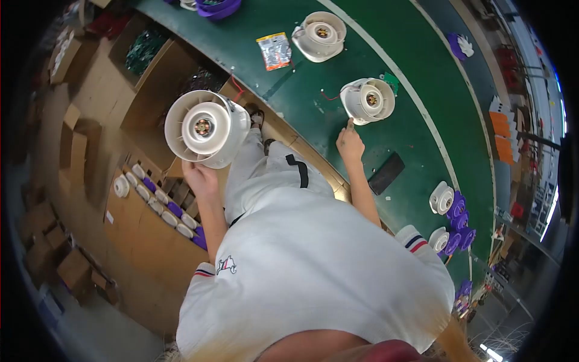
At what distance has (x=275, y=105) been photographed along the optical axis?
49.8 cm

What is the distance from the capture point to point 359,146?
0.468m

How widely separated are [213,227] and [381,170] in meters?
0.542

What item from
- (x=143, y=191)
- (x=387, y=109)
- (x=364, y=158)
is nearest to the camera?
(x=387, y=109)

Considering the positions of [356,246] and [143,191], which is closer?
[356,246]

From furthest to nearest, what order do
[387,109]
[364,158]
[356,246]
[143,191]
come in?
[143,191] > [364,158] > [387,109] > [356,246]

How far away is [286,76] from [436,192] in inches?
29.49

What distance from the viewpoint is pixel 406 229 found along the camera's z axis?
259 millimetres

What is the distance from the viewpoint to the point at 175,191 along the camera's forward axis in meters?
1.178

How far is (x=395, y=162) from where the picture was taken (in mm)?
579

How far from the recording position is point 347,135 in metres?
0.477

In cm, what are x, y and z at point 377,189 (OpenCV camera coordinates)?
(31.1, 3.5, 60.0)

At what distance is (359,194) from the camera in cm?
42.4

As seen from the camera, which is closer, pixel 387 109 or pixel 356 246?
pixel 356 246

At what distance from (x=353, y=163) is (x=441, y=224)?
0.730m

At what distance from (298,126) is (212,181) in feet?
0.987

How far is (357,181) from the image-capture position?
43.1 centimetres

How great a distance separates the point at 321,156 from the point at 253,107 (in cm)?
73.1

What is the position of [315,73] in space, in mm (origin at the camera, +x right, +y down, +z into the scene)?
(78, -313, 478)

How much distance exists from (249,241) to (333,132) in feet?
1.458

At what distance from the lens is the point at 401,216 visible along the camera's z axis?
0.653 metres

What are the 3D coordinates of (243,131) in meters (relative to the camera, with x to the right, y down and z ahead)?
(-0.084, -0.089, 0.327)
